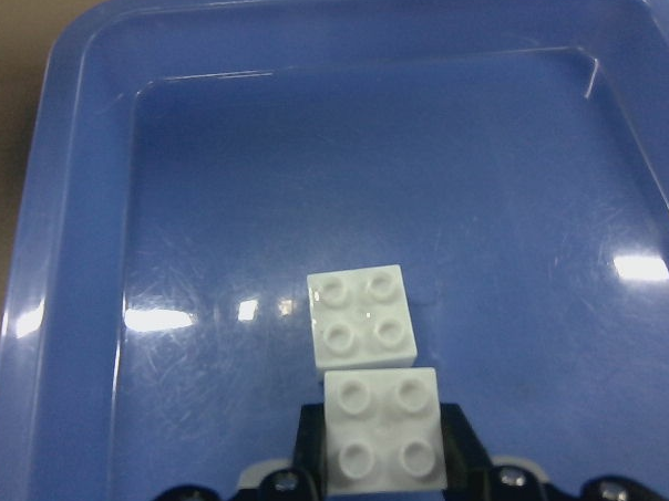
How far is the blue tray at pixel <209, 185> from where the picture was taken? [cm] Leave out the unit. 21.3
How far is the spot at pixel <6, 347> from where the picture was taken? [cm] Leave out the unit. 15.3
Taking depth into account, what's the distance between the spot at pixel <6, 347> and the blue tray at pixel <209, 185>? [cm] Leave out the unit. 9.4
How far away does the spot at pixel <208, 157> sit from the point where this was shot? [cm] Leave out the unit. 21.9
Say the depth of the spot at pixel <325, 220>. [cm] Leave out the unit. 20.5
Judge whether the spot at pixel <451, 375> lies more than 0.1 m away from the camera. Yes
